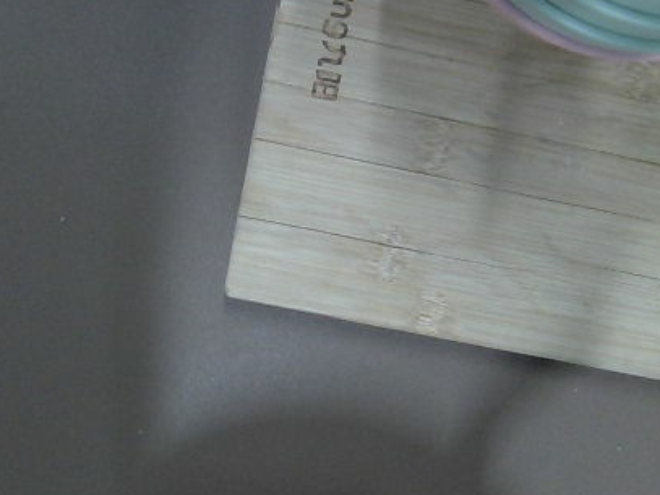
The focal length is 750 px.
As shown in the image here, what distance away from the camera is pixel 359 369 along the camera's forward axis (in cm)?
32.5

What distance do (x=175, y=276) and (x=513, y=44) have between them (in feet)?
0.538

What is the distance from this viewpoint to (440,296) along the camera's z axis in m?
0.305

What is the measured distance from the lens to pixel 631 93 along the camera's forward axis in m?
0.297

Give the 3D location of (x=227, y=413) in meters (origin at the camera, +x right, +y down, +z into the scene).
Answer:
(-0.044, 0.072, 0.324)

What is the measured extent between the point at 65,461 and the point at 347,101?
0.196 meters

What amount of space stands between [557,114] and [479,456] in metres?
0.151

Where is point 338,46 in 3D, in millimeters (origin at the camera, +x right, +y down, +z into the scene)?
(3, -77, 287)

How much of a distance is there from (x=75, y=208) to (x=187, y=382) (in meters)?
0.087

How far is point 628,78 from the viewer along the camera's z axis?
0.971ft

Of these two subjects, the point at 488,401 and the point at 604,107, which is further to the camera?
the point at 488,401

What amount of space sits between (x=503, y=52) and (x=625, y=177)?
0.070 m

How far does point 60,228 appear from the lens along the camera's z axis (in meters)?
0.308

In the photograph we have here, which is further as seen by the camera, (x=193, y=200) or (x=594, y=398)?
(x=594, y=398)

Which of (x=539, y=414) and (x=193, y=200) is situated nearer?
(x=193, y=200)

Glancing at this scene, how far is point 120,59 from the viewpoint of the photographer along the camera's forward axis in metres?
0.298

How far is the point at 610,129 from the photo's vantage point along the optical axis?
0.299 m

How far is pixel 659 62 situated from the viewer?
0.296 metres

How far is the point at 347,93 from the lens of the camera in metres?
0.290

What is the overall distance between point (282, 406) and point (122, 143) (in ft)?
0.428

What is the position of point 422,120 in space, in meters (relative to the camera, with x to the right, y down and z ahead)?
(0.036, -0.049, 0.294)
